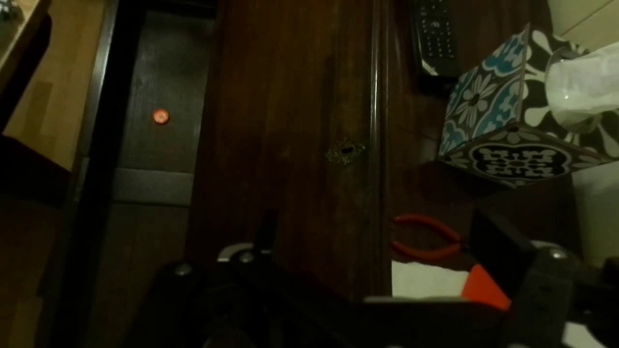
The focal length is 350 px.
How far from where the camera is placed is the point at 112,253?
66.9 cm

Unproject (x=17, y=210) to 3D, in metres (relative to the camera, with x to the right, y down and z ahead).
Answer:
(-1.026, 0.121, 1.239)

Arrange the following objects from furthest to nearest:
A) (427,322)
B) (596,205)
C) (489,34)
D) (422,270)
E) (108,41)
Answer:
1. (108,41)
2. (489,34)
3. (596,205)
4. (422,270)
5. (427,322)

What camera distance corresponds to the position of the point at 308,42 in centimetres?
53.1

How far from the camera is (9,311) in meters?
1.164

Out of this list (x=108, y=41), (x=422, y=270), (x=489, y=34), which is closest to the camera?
(x=422, y=270)

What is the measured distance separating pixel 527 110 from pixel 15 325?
5.027 feet

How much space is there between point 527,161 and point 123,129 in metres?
0.717

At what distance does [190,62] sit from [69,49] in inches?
42.47

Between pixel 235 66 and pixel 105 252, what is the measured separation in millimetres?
423

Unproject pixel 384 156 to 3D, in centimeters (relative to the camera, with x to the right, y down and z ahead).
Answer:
(8.7, -2.3, 42.1)

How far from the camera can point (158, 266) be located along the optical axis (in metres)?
0.678

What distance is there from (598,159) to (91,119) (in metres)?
0.743

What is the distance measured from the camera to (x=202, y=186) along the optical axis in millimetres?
584

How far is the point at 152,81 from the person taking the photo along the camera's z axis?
0.769m

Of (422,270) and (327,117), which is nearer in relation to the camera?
(422,270)

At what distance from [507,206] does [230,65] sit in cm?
48.6

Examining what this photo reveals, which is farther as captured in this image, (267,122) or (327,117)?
(267,122)

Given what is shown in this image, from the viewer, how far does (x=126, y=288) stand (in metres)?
0.659

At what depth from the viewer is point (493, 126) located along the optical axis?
0.336 m

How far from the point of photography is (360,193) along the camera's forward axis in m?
0.420

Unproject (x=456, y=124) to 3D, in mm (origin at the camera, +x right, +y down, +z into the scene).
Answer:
(169, -59, 412)

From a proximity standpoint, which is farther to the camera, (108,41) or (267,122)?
(108,41)
